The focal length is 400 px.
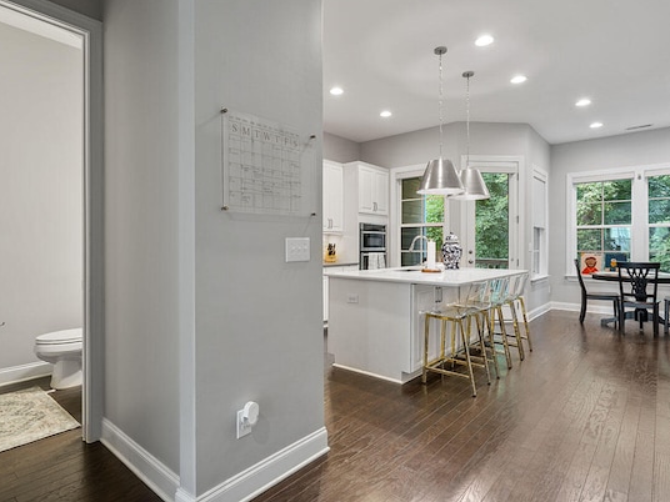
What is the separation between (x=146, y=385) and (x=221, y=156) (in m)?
1.15

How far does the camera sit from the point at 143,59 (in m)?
1.92

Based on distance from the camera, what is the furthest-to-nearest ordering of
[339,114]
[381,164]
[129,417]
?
[381,164] → [339,114] → [129,417]

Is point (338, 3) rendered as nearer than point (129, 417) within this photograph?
No

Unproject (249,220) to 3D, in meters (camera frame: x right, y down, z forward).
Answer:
(-0.38, -0.14, 1.79)

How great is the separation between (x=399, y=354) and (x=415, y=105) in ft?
11.0

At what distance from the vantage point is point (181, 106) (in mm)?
1635

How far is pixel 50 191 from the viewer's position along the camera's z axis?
3.44 meters

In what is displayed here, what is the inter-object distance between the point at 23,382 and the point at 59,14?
2786 millimetres

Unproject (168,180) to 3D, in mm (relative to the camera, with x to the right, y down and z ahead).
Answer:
(-728, -308, 1745)

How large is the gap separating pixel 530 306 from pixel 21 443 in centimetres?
609

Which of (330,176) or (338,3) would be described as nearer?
(338,3)

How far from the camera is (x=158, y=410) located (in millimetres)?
1847

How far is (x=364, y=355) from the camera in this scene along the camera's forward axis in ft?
11.6

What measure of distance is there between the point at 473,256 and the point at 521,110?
2052 millimetres

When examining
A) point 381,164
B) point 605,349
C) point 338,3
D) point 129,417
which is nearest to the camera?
point 129,417

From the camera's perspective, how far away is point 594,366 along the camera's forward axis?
150 inches

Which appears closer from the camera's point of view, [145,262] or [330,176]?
[145,262]

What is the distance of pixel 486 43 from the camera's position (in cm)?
353

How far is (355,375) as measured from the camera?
3.50m

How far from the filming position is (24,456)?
2135 millimetres

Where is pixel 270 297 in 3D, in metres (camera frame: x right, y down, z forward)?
(-0.30, 0.22, 1.89)

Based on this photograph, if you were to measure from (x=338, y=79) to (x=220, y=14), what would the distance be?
2.86m
